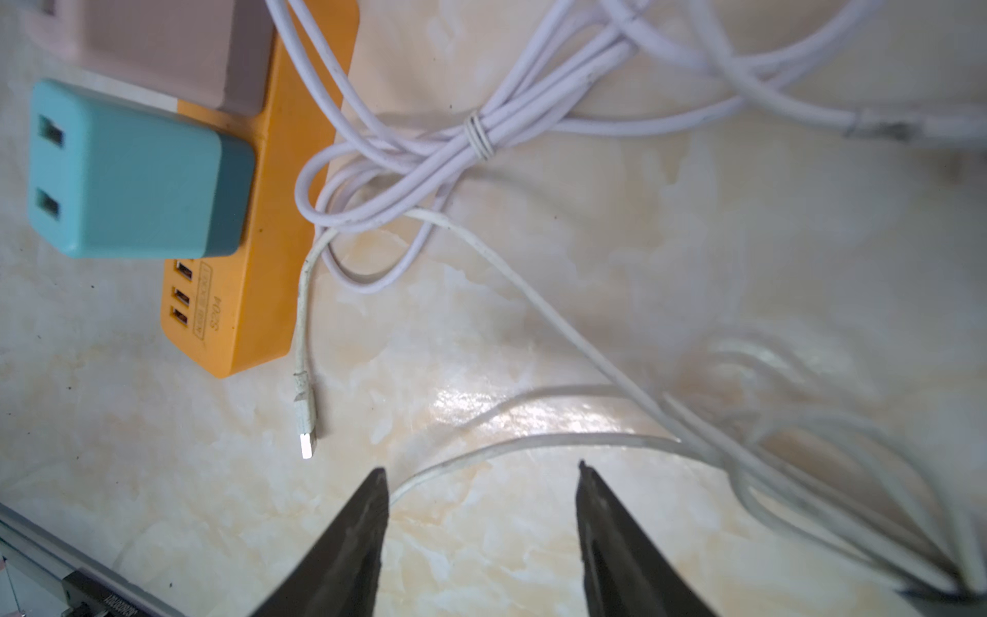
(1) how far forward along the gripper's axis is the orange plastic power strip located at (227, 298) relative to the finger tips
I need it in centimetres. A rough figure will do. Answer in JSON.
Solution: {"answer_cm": 6}
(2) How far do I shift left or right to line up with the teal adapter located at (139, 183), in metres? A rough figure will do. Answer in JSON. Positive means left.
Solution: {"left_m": 0.10}
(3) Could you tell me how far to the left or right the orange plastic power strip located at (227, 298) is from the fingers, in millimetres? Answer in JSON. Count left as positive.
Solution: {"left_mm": 104}
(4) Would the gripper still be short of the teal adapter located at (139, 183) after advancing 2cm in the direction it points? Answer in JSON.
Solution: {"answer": true}
